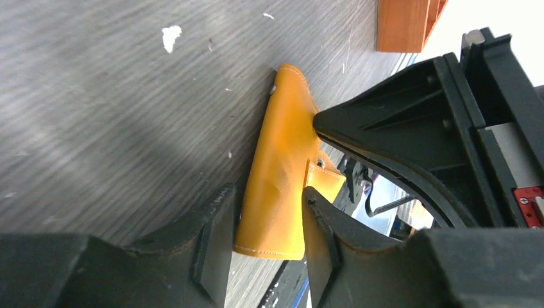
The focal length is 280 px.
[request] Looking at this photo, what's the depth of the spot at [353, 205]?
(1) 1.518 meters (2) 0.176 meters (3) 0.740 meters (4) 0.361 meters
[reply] 4
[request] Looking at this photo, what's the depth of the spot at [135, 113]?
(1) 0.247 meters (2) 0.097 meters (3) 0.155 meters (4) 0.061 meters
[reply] 2
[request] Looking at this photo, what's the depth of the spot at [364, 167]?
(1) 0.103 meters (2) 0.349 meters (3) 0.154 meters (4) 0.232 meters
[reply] 2
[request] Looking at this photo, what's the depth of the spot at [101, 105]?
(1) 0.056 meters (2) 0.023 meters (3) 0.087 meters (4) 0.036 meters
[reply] 3
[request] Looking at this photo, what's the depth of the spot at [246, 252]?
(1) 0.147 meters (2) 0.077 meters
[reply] 1
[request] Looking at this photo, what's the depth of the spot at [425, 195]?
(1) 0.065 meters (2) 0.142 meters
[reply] 2
